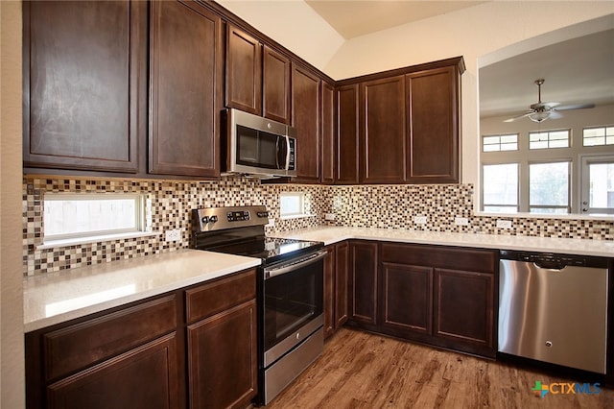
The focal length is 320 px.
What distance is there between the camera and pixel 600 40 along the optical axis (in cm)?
357

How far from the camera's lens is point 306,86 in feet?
9.60

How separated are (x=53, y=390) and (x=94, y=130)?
101 cm

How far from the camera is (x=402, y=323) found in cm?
284

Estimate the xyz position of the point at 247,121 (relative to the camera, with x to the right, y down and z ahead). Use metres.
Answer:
(-0.40, -0.56, 2.18)

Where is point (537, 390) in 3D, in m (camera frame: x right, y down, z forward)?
(1.52, 1.23, 2.14)

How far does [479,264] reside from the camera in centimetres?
252

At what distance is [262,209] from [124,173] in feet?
4.42

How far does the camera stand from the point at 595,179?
621 cm

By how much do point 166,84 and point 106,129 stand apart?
1.42 ft

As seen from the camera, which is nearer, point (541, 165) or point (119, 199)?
point (119, 199)

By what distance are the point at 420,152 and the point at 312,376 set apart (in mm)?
2079

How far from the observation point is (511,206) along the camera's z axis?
6.95m

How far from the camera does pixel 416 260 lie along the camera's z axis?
2.75 m

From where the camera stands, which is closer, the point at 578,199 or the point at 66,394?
the point at 66,394

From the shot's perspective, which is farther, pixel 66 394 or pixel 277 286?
pixel 277 286

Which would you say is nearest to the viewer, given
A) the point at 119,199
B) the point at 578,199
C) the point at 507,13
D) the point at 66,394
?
the point at 66,394

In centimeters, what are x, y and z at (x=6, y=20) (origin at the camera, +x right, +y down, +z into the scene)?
(-71, -43, 76)

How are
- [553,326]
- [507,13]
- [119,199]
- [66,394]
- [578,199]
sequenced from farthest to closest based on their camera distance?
[578,199] > [507,13] > [553,326] > [119,199] > [66,394]

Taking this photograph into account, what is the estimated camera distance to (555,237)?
2754 mm

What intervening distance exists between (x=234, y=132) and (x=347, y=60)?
2.19 m

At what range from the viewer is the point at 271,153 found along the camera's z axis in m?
2.42

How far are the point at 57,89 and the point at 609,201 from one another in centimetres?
826
